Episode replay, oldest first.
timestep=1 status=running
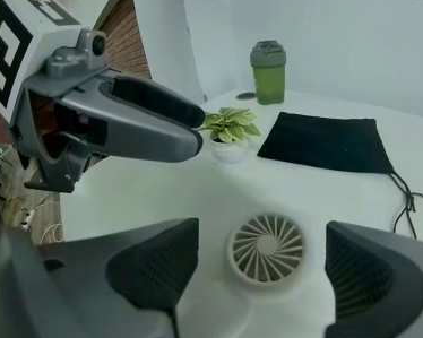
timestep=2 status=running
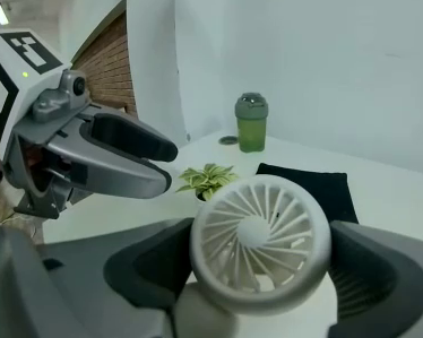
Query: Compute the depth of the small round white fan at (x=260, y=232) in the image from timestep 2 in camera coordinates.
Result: Roughly 72 mm from the viewpoint.
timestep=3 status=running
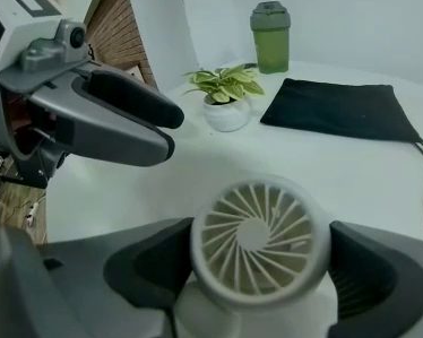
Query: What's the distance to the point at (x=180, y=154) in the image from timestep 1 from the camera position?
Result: Roughly 123 mm from the viewpoint.
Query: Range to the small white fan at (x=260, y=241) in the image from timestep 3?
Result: 70 mm, roughly.
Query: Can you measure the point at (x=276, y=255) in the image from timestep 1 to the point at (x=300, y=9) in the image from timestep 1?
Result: Somewhere around 568 mm.
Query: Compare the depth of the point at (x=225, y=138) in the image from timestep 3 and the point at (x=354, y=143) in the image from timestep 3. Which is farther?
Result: It would be the point at (x=225, y=138) in the image from timestep 3.
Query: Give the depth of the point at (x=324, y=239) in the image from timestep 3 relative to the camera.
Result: Somewhere near 61 mm.
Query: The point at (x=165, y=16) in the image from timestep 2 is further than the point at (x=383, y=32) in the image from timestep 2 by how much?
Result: 254 mm farther.
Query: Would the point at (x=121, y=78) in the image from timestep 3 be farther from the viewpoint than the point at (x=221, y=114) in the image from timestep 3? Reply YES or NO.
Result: NO
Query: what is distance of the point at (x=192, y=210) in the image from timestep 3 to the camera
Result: Somewhere near 159 mm.
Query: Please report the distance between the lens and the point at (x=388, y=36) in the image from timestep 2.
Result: Somewhere near 185 mm.
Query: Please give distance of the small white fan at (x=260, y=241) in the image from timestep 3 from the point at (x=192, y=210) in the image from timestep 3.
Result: That's roughly 96 mm.
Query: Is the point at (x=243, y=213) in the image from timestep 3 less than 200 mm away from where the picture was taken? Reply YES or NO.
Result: YES
